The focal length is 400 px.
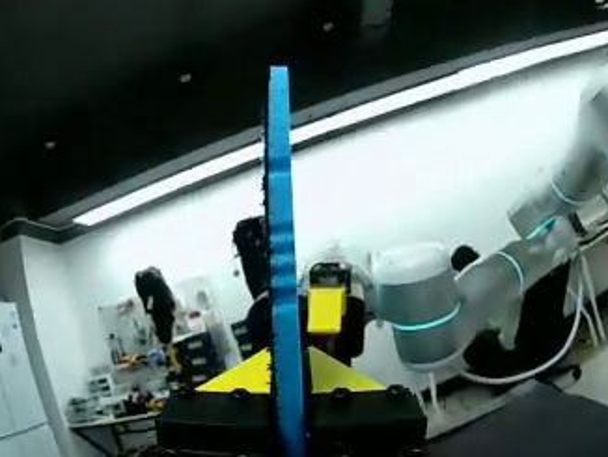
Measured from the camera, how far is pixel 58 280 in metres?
3.294

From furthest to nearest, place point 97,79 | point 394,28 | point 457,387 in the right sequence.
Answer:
1. point 394,28
2. point 457,387
3. point 97,79

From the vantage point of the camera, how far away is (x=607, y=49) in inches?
131.45

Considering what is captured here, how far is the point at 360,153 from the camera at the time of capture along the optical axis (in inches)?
134.15

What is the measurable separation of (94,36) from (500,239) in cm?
357.4

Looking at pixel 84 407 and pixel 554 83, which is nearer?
pixel 84 407

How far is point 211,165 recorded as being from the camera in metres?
3.132

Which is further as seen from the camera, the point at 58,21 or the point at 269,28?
the point at 269,28

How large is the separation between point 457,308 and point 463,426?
55.5cm

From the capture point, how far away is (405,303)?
492mm

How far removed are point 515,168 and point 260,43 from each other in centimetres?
253.6

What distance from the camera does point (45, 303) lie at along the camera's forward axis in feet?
9.731

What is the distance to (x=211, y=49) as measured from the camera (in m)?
2.889

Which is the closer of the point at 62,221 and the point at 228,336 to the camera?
the point at 228,336

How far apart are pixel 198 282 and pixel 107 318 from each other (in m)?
1.024

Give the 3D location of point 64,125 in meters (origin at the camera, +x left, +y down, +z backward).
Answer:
(2.151, -0.890, -2.977)

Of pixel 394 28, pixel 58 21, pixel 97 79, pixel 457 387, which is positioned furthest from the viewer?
pixel 394 28

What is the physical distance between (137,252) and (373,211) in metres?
2.175

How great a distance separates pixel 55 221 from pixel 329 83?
9.447 ft

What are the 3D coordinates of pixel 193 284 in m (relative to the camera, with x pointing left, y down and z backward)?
(0.961, 0.496, -3.317)

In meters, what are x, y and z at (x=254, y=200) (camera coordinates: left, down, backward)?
(0.432, -0.243, -3.424)

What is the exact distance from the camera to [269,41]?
306.6 centimetres

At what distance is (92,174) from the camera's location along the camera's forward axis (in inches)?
125.98
